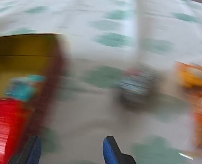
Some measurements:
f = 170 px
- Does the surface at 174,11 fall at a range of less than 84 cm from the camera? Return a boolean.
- true
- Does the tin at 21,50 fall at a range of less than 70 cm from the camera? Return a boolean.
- true
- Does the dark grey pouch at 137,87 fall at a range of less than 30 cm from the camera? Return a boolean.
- true
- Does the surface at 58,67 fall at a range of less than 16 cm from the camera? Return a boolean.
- false
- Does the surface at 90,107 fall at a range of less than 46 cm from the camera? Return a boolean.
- true
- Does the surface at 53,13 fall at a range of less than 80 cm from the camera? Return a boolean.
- true
